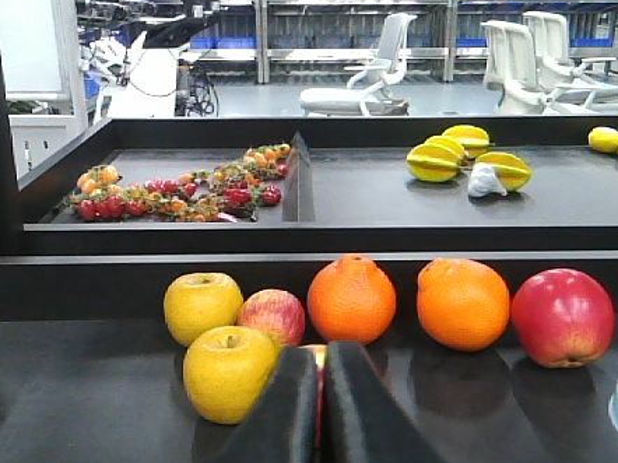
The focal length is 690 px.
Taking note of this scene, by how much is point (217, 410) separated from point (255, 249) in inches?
12.41

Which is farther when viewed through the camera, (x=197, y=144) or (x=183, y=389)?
(x=197, y=144)

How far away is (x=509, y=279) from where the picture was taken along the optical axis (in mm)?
765

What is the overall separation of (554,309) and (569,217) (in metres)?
0.484

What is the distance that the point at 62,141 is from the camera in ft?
4.583

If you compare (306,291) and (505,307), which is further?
(306,291)

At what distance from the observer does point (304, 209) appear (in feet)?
3.561

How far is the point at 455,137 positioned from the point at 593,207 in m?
0.354

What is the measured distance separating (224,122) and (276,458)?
1439 millimetres

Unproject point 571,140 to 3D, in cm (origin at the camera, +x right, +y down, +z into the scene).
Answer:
(57.2, -19.9, 150.5)

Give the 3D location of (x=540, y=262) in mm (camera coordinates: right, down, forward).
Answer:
(253, 34, 757)

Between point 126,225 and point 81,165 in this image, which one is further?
point 81,165

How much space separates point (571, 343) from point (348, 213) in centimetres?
52.3

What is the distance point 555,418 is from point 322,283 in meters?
0.248

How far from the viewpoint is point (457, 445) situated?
0.563 metres

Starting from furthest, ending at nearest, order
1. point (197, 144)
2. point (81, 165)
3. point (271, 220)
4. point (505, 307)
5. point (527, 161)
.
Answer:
point (197, 144) → point (527, 161) → point (81, 165) → point (271, 220) → point (505, 307)

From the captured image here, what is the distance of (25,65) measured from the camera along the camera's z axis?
1.344m

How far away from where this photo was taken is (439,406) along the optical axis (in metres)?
0.616

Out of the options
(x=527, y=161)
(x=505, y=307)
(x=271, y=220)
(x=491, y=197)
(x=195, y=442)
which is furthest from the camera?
(x=527, y=161)

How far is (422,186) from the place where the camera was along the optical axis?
1239mm

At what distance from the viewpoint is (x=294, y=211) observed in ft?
3.562

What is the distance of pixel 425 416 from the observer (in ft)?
1.975

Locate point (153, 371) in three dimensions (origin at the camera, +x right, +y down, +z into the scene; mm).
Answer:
(-150, 134, 674)
